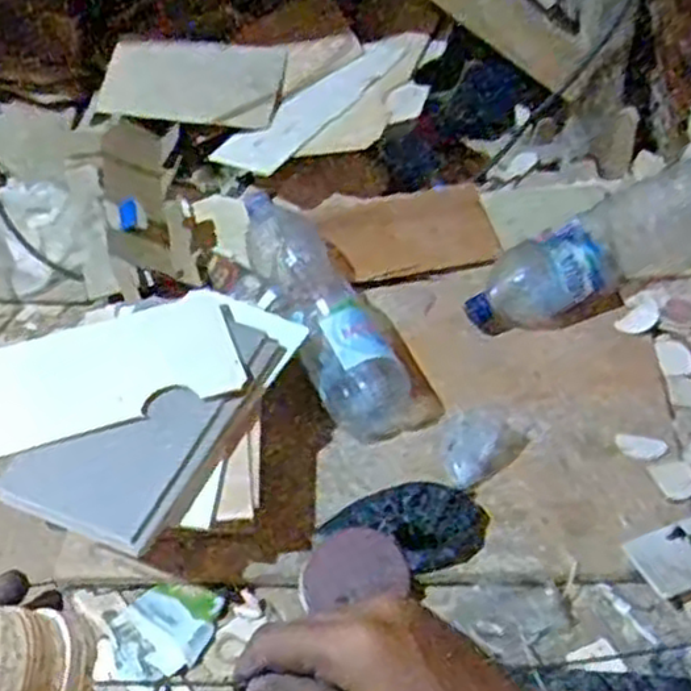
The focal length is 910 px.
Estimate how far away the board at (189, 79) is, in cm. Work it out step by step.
Edge pixels: (104, 73), (281, 90)
Actual span ≈ 23.8 cm
Apparent span = sqrt((281 - 104)^2 + (90 - 73)^2) = 178 px
Distance from the camera = focal length * actual span / apparent span = 910 * 23.8 / 178 = 121.7 cm
